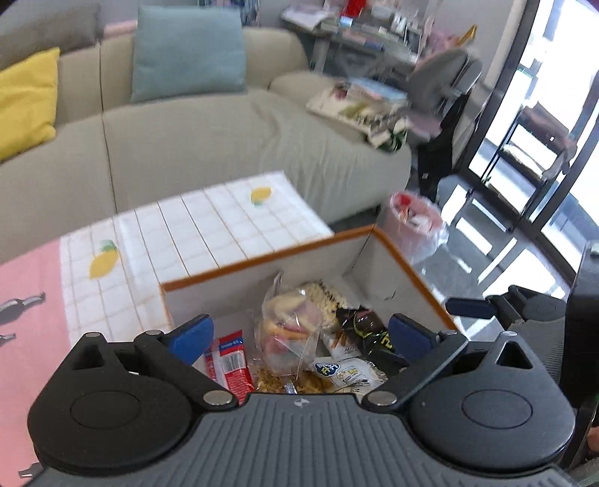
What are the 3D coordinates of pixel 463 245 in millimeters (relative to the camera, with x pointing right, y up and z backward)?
(1147, 38, -1745)

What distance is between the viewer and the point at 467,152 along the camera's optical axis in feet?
5.637

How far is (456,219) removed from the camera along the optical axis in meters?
1.859

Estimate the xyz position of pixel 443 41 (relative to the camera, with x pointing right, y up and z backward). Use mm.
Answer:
(974, 1433, -1314)

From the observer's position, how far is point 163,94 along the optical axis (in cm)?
78.0

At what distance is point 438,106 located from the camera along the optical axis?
1011 millimetres

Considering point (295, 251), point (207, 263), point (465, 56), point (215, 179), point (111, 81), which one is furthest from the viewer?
point (465, 56)

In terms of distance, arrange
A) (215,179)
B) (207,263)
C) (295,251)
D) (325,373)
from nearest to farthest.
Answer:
(325,373) → (295,251) → (207,263) → (215,179)

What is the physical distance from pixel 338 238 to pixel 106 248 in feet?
1.243

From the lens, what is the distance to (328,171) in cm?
77.7

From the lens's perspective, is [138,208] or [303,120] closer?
[138,208]

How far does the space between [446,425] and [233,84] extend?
1.100m

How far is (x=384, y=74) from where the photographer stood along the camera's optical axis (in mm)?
1072

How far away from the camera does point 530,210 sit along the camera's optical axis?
144.6 cm

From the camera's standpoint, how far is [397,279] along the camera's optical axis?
37.3 cm

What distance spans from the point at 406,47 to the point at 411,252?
0.868 m

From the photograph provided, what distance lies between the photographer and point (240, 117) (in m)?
0.752

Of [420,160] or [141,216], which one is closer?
[141,216]

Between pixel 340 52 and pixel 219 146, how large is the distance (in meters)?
1.062

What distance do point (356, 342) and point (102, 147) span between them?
759 mm

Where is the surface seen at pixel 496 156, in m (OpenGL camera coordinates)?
(1.345, 0.648, -1.499)

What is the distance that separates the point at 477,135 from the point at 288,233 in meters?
1.896

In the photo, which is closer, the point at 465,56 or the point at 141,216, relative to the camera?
the point at 141,216
